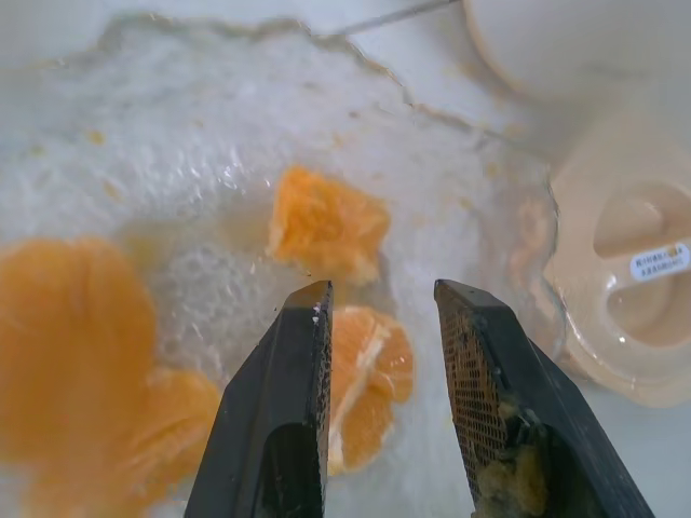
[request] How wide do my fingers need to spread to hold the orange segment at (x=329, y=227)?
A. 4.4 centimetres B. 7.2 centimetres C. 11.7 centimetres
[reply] A
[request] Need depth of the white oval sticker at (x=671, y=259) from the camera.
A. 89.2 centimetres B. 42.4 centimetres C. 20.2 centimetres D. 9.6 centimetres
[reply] C
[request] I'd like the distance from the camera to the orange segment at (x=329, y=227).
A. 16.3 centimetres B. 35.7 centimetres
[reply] A
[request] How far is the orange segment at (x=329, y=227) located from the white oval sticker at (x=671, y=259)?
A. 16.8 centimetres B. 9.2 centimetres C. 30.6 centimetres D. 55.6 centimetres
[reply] A
